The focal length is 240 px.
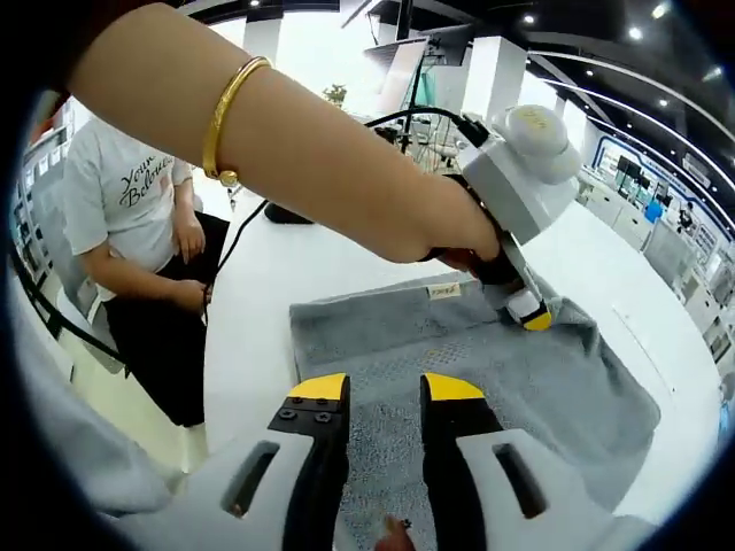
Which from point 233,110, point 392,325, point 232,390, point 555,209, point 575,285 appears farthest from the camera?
point 575,285

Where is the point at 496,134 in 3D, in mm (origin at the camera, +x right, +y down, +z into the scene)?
(74, -83, 122)

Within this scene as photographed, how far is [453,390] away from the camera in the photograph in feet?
0.29

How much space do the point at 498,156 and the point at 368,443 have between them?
0.688ft

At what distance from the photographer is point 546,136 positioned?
95mm

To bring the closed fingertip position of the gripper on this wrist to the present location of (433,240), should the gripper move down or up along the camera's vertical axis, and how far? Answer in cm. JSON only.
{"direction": "up", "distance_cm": 7.1}

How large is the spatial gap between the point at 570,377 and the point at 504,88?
5137 millimetres

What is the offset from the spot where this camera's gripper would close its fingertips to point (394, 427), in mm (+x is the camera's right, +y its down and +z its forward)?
(1, 67, 28)

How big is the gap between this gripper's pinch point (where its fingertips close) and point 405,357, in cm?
8.4

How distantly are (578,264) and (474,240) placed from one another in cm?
41.7

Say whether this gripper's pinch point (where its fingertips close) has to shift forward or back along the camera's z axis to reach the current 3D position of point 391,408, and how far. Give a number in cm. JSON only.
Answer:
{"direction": "forward", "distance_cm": 4.1}

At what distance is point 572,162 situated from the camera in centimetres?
9.6

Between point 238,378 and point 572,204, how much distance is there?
1088mm

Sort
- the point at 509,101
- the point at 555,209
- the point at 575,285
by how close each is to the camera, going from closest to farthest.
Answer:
the point at 555,209
the point at 575,285
the point at 509,101

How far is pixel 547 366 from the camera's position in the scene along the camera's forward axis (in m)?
0.20

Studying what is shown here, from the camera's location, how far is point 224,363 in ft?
0.57

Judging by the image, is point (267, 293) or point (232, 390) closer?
point (232, 390)

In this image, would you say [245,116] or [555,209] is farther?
[555,209]

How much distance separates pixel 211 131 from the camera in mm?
75

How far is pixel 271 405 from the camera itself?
0.513 ft

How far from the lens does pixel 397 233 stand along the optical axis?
12.8 centimetres

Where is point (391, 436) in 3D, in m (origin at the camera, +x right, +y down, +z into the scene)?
(0.009, 0.128, 0.149)

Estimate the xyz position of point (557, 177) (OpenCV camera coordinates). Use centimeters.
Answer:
(10.3, -5.2, 10.5)

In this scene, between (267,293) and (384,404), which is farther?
(267,293)

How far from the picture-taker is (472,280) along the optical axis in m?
0.29

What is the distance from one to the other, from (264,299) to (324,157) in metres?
0.19

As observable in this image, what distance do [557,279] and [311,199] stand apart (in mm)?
397
